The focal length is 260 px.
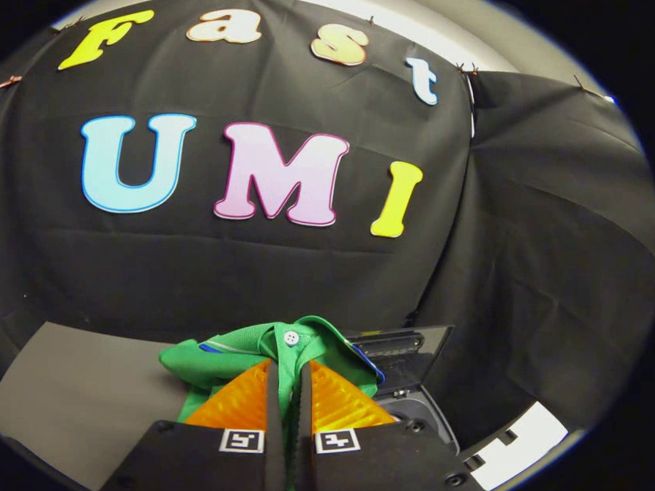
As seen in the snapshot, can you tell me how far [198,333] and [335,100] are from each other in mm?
991

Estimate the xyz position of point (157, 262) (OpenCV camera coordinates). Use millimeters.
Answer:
(-492, 52, 634)

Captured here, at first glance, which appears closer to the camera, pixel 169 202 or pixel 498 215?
pixel 169 202

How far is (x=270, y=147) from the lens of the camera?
0.661 metres

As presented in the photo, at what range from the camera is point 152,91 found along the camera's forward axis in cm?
44.2

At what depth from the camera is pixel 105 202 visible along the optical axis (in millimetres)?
495

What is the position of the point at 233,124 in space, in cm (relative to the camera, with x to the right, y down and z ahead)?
(-23.8, -37.7, 59.2)

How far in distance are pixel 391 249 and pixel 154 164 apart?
85.3 cm

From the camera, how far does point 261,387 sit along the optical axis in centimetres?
9.9

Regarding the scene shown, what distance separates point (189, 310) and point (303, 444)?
0.816m

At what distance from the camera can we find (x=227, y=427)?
0.063m

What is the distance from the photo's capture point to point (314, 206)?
0.779m

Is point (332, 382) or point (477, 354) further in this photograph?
point (477, 354)

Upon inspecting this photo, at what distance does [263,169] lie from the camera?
67.7cm

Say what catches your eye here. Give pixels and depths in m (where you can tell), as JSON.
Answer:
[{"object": "green shirt", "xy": [256, 351], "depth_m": 0.142}, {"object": "grey tabletop", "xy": [83, 399]}, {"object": "washing machine", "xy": [414, 407], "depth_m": 0.483}]

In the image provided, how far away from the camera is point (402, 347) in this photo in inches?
18.47

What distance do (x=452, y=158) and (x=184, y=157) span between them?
986mm

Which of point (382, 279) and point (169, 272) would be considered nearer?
point (169, 272)
